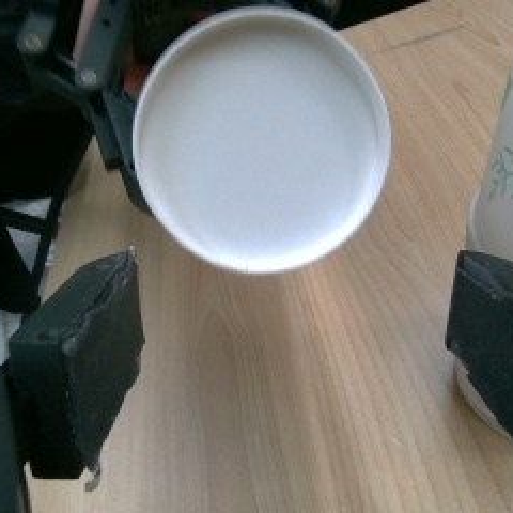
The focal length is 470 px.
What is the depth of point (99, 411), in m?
0.077
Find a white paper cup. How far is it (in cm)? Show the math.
Location: (263, 127)
Endpoints: (169, 48), (352, 231)
Apparent span = sqrt((352 - 169)^2 + (231 - 48)^2) = 259 px
Real span: about 5.3 cm
Distance from the camera = focal length * real span / apparent span = 470 * 5.3 / 259 = 9.6 cm
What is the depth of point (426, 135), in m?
0.342
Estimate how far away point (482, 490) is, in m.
0.187
